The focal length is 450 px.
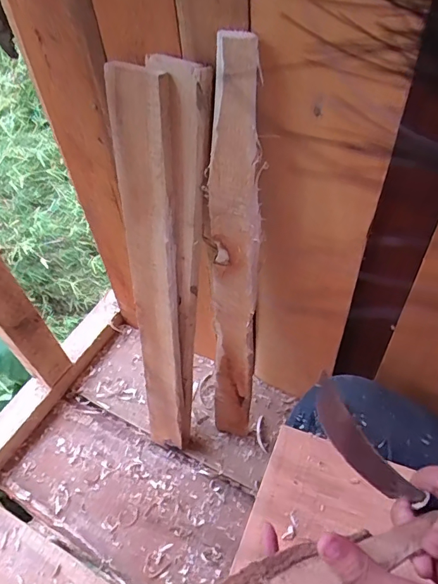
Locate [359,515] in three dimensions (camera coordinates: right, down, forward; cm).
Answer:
(12.3, 19.6, 39.4)

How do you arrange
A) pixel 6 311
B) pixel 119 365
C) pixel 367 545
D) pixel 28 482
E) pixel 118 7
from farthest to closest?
1. pixel 119 365
2. pixel 28 482
3. pixel 6 311
4. pixel 118 7
5. pixel 367 545

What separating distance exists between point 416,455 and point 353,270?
0.643 feet

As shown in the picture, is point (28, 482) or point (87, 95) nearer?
point (87, 95)

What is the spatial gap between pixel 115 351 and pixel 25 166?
2.205 m

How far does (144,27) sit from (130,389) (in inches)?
20.77

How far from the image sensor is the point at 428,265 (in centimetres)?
41.1

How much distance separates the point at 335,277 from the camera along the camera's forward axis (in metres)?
0.497

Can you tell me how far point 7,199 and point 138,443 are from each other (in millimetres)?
2244

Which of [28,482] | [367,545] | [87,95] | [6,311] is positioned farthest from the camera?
[28,482]

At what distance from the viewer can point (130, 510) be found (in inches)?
24.38

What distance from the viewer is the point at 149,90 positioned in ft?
1.214

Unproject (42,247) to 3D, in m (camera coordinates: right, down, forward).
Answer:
(-1.056, -0.266, 2.682)

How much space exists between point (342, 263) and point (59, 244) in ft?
8.546

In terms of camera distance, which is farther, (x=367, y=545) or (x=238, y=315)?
(x=238, y=315)

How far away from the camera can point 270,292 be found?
1.854ft

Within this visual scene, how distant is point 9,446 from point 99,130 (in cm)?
47.2

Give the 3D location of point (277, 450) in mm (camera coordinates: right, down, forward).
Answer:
(58, 157, 446)

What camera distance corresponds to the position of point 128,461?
662mm

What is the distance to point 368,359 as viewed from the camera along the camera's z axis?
23.45 inches

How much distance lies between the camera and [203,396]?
718 millimetres

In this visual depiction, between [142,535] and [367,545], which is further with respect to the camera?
[142,535]

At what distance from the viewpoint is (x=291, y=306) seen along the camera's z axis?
22.19 inches
